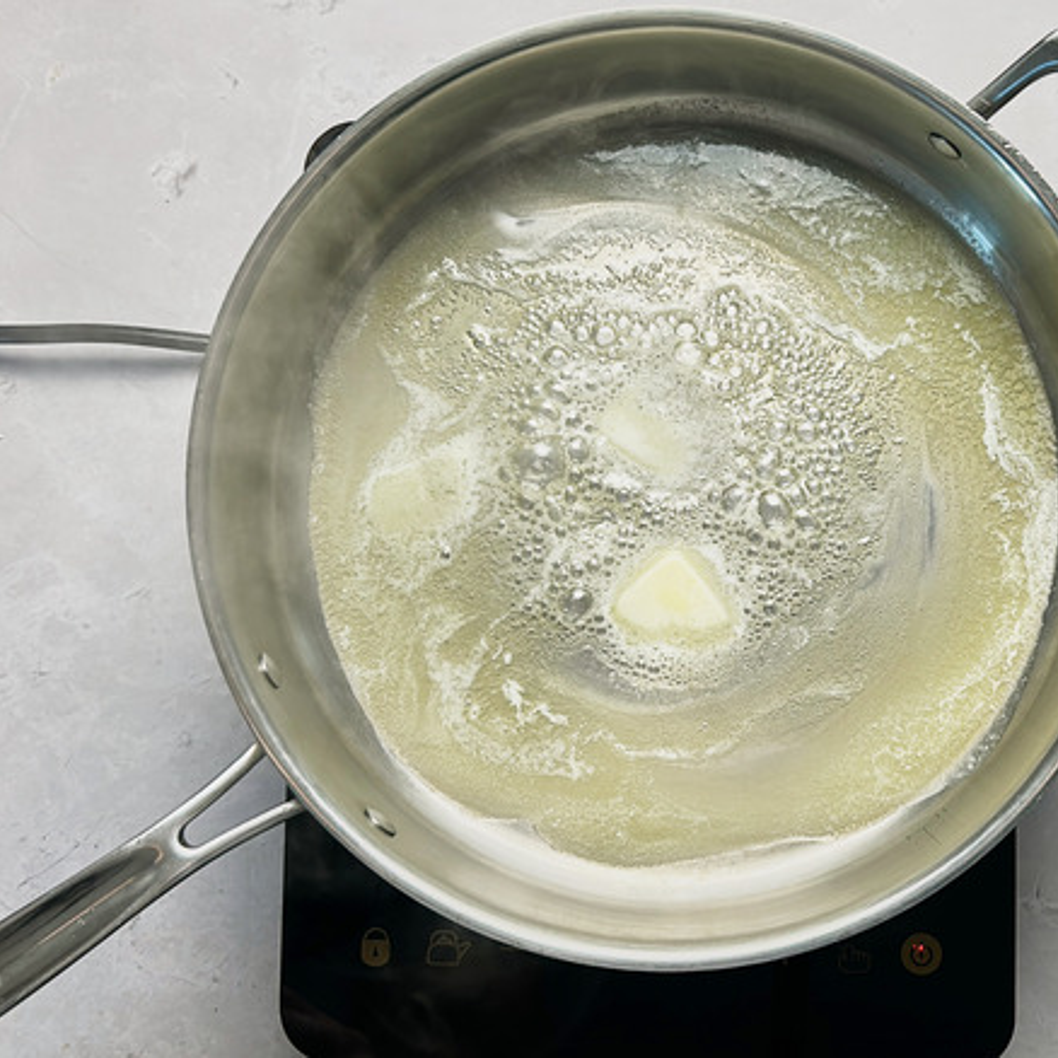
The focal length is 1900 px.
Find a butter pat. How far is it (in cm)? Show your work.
Position in the image: (675, 602)
Endpoints: (617, 593), (733, 609)
Apparent size = √((733 - 617)² + (609 - 593)²) = 117 px
Real size ≈ 3.6 cm
Distance = focal length × real size / apparent size = 1900 × 3.6 / 117 = 58.5 cm
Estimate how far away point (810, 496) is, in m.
0.597
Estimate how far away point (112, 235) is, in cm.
67.2
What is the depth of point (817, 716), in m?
0.593
